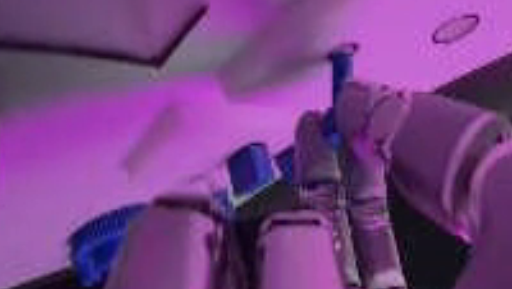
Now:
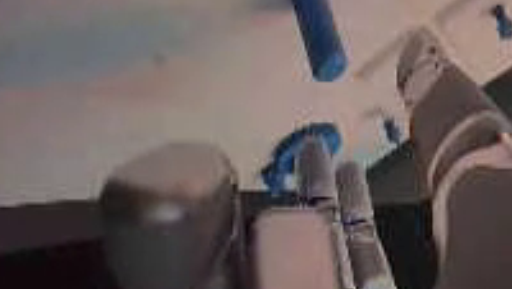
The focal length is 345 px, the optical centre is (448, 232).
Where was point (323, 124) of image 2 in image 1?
[124, 200]
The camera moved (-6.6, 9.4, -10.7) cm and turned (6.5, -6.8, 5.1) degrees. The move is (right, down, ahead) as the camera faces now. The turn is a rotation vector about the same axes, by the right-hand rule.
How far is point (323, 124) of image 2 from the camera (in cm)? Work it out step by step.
Same point in image 1: (124, 200)
Lens distortion: too large to triangulate
Estimated depth ≈ 27.8 cm
